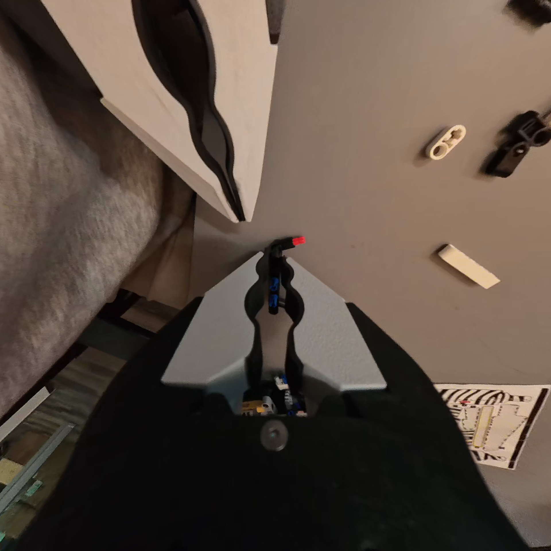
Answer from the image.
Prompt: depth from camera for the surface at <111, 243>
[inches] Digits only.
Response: 6.5

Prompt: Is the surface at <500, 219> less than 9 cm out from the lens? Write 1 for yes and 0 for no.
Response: 0

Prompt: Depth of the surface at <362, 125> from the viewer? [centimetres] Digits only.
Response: 11.8

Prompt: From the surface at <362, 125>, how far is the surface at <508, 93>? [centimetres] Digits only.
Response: 6.0

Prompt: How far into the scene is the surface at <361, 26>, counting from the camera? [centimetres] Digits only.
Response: 10.0

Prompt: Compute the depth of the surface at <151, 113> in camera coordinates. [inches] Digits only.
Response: 3.1

